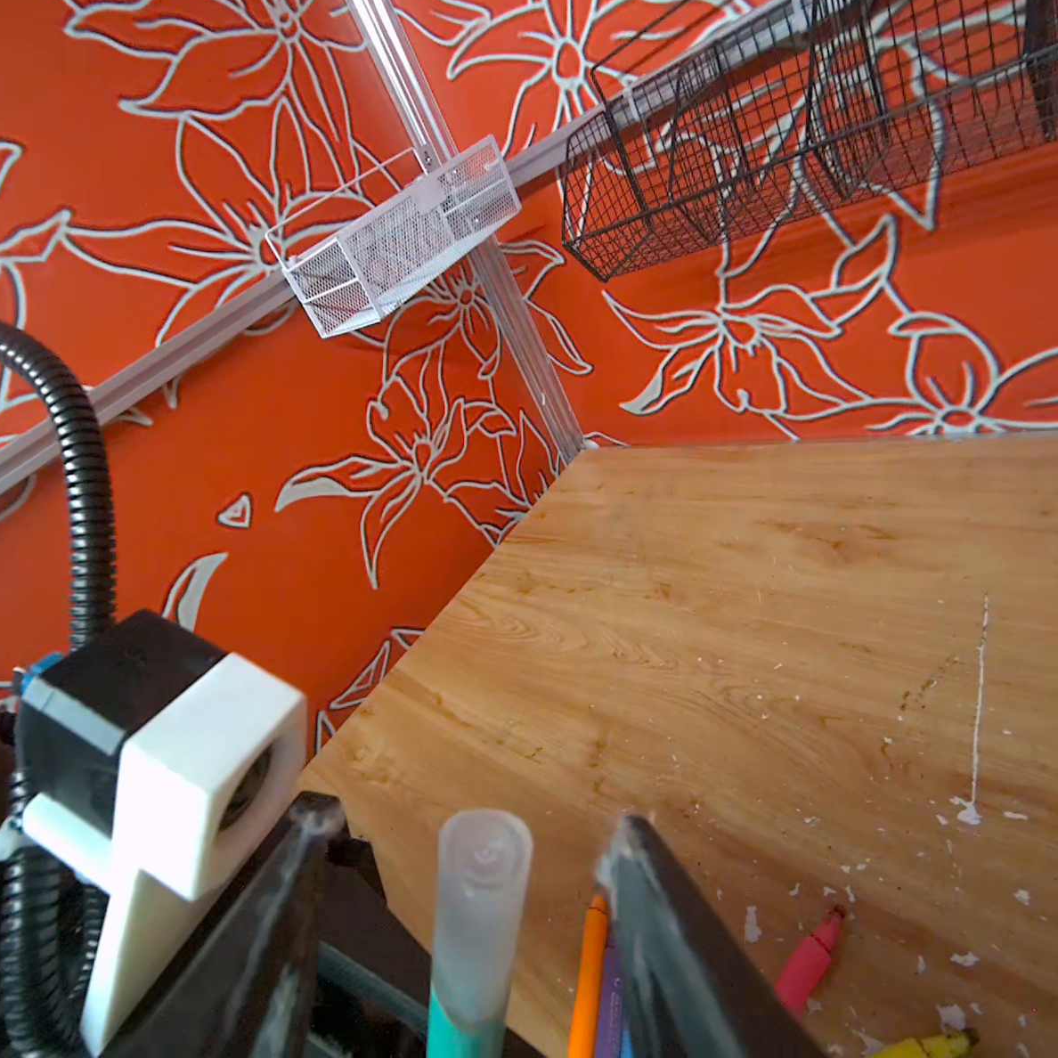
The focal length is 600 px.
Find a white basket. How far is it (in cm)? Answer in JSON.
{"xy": [355, 276], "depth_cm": 59.3}
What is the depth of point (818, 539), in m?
0.570
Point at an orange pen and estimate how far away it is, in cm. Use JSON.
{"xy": [587, 996], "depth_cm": 36.1}
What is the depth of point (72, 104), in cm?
57.0
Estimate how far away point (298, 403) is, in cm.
71.9
